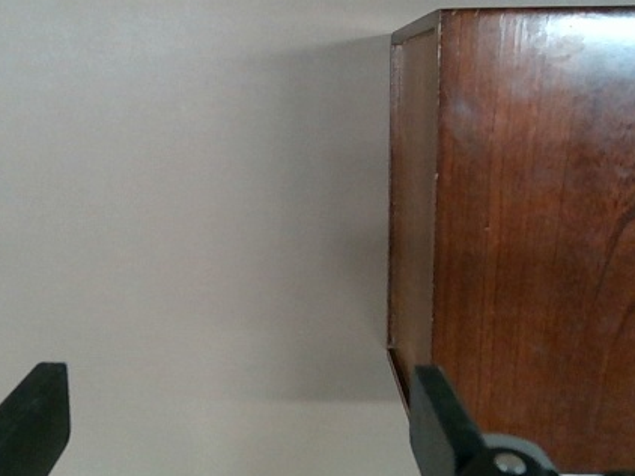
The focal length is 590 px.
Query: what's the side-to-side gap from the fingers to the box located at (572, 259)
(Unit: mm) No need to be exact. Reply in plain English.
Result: 220mm to the right to line up with the box located at (572, 259).
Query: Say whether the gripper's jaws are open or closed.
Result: open
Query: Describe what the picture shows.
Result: A glossy reddish-brown box-like wooden object stands at the right against a plain pale background, with two dark gripper jaws at the bottom of the view.
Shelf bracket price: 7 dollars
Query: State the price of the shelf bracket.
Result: The shelf bracket costs 7 dollars.
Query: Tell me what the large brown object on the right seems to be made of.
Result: varnished wood
